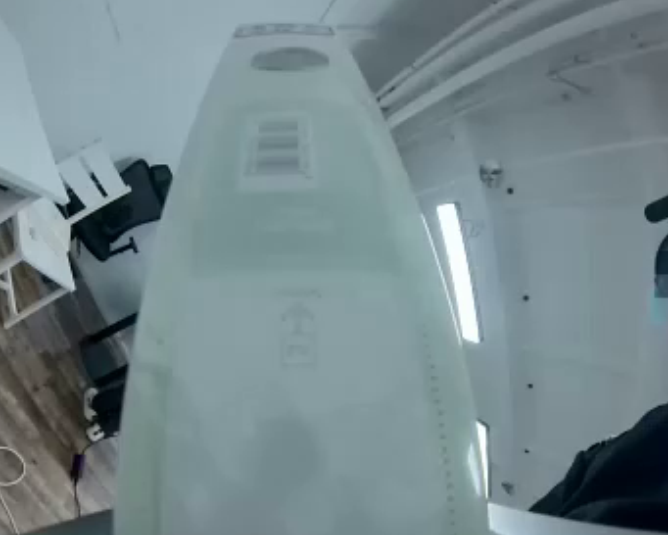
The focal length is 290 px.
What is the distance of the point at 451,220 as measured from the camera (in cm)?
228.9

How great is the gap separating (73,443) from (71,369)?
528 mm

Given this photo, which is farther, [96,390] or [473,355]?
[473,355]

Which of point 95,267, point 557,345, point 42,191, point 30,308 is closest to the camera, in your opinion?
point 42,191

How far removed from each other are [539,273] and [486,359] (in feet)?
3.91

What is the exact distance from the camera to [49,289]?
1383 millimetres

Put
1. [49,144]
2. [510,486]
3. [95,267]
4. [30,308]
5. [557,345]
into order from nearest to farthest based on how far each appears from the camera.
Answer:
[30,308] → [49,144] → [95,267] → [557,345] → [510,486]

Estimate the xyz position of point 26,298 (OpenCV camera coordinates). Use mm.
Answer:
(-1653, 59, 1129)

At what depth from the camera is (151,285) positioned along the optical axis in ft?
0.26

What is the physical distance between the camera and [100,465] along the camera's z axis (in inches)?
42.71

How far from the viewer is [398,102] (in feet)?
7.20

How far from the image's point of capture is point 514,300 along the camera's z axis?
289.3 cm

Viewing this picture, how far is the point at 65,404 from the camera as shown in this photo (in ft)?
3.57

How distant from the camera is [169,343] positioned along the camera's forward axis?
6.9 cm

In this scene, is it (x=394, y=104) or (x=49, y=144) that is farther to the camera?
(x=394, y=104)

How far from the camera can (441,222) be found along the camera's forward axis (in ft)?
7.79

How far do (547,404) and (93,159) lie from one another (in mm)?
4309

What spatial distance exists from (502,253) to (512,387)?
5.133 feet

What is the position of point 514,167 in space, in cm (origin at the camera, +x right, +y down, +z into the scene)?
(160.8, -95.4, 255.9)

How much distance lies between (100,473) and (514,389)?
3.97 m

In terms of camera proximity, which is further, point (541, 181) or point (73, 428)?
point (541, 181)

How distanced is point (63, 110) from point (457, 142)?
10.023ft

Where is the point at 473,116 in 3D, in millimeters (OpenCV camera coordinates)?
(1283, -1438, 2667)
